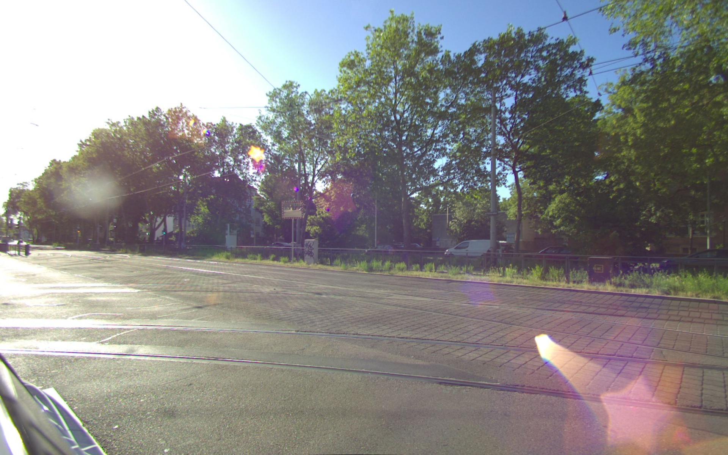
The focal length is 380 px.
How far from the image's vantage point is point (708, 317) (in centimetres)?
707

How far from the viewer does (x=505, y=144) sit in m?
27.7

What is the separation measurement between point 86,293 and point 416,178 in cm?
2681

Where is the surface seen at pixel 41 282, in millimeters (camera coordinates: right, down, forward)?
(-11561, 1995, 13823)

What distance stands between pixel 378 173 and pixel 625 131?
64.8 feet

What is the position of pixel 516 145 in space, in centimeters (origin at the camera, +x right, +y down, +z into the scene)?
(1019, -504, 2427)

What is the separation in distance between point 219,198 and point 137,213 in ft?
97.8

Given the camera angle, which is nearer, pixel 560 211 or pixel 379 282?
pixel 379 282

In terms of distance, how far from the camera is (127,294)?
1044cm

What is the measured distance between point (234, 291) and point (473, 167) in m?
23.3

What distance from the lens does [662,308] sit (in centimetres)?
836

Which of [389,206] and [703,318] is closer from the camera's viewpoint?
[703,318]

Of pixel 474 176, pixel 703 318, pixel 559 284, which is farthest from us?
pixel 474 176

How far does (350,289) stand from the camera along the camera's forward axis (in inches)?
444

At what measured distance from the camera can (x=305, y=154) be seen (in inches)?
1676

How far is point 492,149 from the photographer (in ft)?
72.3

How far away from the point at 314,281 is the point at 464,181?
20641mm

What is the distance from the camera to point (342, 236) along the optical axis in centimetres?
3120

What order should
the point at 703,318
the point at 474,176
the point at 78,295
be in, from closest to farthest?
the point at 703,318
the point at 78,295
the point at 474,176

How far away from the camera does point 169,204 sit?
171 feet

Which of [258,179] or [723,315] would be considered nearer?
[723,315]

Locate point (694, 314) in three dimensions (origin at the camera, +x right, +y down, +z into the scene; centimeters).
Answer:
(669, 171, 754)

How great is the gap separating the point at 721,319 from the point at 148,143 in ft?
177
